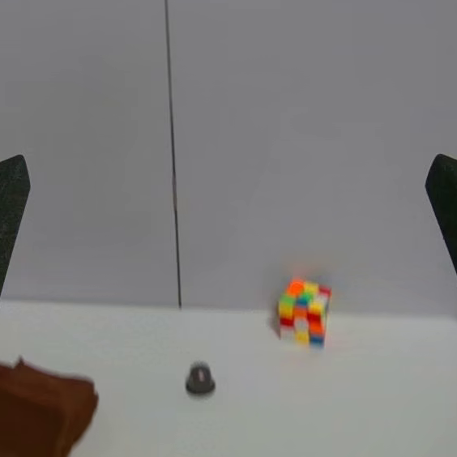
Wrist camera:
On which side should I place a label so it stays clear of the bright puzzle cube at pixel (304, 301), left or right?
left
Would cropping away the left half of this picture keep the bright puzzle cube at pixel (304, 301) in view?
yes
